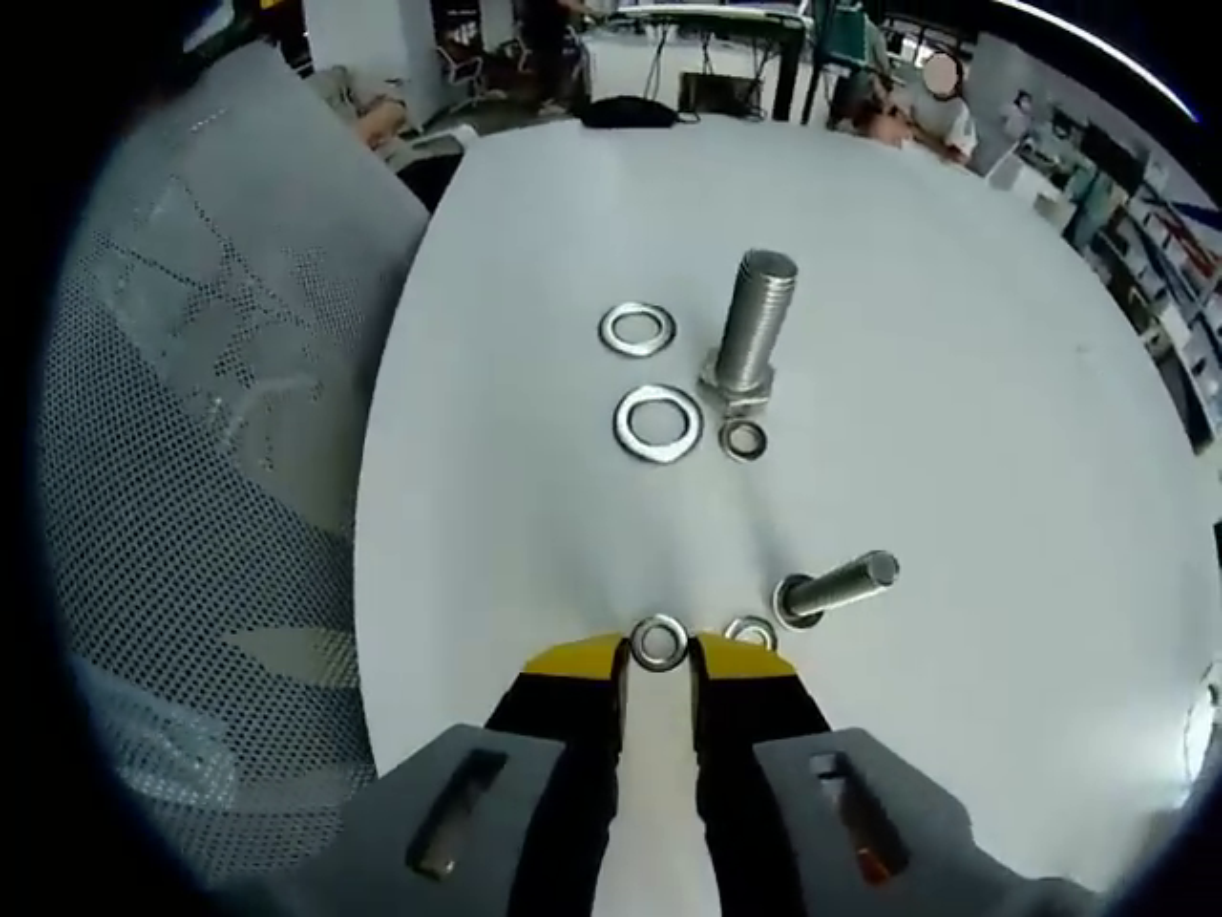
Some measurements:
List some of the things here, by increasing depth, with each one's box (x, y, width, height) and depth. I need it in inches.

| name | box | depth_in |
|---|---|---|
| silver metal bolt | [771, 550, 128, 80] | 4.4 |
| silver metal bolt | [701, 248, 97, 163] | 5.8 |

